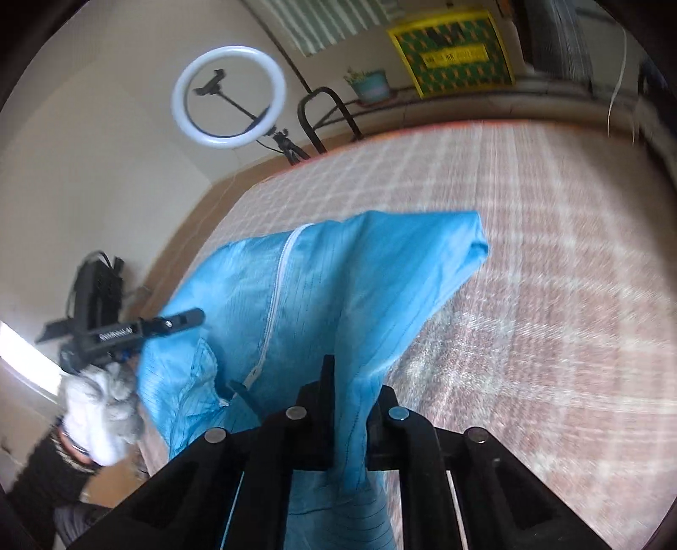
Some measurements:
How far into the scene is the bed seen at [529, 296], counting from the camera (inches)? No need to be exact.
6 inches
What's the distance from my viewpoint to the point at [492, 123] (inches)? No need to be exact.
11 inches
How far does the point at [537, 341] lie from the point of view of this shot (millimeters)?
130 millimeters
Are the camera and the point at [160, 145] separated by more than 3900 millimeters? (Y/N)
N
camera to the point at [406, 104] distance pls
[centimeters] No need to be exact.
70 centimeters
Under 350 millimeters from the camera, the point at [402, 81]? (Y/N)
N
